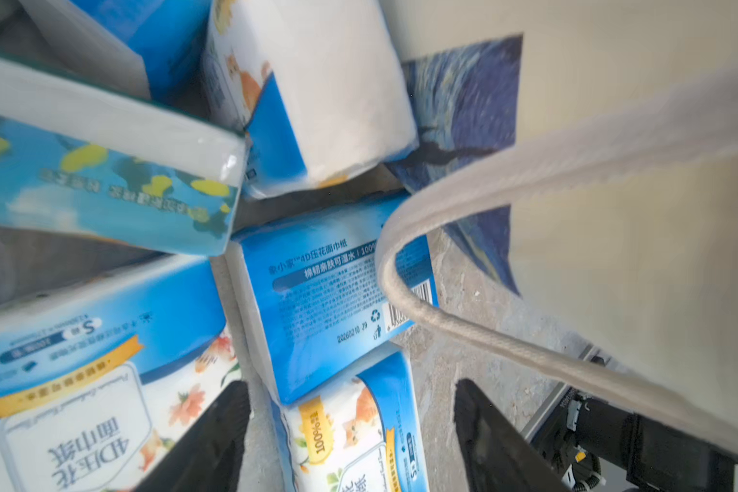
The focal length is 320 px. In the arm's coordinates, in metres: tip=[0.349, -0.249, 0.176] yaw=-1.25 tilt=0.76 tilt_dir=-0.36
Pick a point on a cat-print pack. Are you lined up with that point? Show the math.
Cat-print pack: at (348, 435)
Where the gripper would land if it went straight down: (264, 323)
Gap right in the picture ≈ 0.054 m
Gap up in the picture ≈ -0.070 m
Picture right, in the arm's axes = (cos(yaw), sin(yaw)) = (cos(-1.25), sin(-1.25)) = (0.315, -0.949)
Picture up, in the arm's axes = (-sin(yaw), cos(yaw)) = (0.949, 0.315)
Move = gap right × picture right + gap up × picture up = 0.054 × (0.315, -0.949) + (-0.070) × (0.949, 0.315) = (-0.049, -0.073) m
Goal = tip + move = (0.349, -0.249) + (-0.049, -0.073) = (0.300, -0.322) m
Distance to move = √((-0.049)² + (-0.073)²) = 0.088 m
Lined up (within 0.02 m)? 0.088 ≥ 0.02, so no
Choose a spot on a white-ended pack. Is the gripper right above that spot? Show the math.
White-ended pack: at (304, 80)
Where the gripper would land if it went straight down: (264, 323)
Gap right in the picture ≈ -0.006 m (as if seen from straight overhead; perspective puts the point's pixel right of the landing spot)
Gap up in the picture ≈ 0.100 m
Picture right, in the arm's axes = (cos(yaw), sin(yaw)) = (cos(-1.25), sin(-1.25)) = (0.315, -0.949)
Picture up, in the arm's axes = (-sin(yaw), cos(yaw)) = (0.949, 0.315)
Move = gap right × picture right + gap up × picture up = -0.006 × (0.315, -0.949) + 0.100 × (0.949, 0.315) = (0.093, 0.037) m
Goal = tip + move = (0.349, -0.249) + (0.093, 0.037) = (0.442, -0.212) m
Distance to move = √(0.093² + 0.037²) = 0.100 m
Lined up (within 0.02 m)? 0.100 ≥ 0.02, so no
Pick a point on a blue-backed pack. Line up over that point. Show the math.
Blue-backed pack: at (319, 314)
Where the gripper would land if it went straight down: (264, 323)
Gap right in the picture ≈ 0.032 m
Gap up in the picture ≈ 0.001 m
Picture right, in the arm's axes = (cos(yaw), sin(yaw)) = (cos(-1.25), sin(-1.25)) = (0.315, -0.949)
Picture up, in the arm's axes = (-sin(yaw), cos(yaw)) = (0.949, 0.315)
Move = gap right × picture right + gap up × picture up = 0.032 × (0.315, -0.949) + 0.001 × (0.949, 0.315) = (0.011, -0.030) m
Goal = tip + move = (0.349, -0.249) + (0.011, -0.030) = (0.360, -0.279) m
Distance to move = √(0.011² + (-0.030)²) = 0.032 m
Already lined up (within 0.02 m)? 0.032 ≥ 0.02, so no
